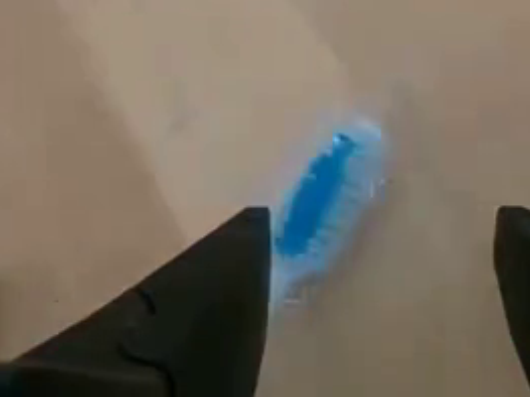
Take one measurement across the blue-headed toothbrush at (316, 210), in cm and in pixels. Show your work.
Actual size ≈ 1.5 cm
Opposite edges: (287, 189), (350, 236)
Apparent size = sqrt((350 - 287)^2 + (236 - 189)^2) = 79 px
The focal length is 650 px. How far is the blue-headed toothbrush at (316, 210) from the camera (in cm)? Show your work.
Distance from the camera = focal length * actual size / apparent size = 650 * 1.5 / 79 = 12.3 cm
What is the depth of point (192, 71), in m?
0.143
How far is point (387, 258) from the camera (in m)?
0.123
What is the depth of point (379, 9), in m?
0.139
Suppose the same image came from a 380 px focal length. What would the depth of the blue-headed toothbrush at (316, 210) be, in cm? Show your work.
Distance from the camera = focal length * actual size / apparent size = 380 * 1.5 / 79 = 7.2 cm
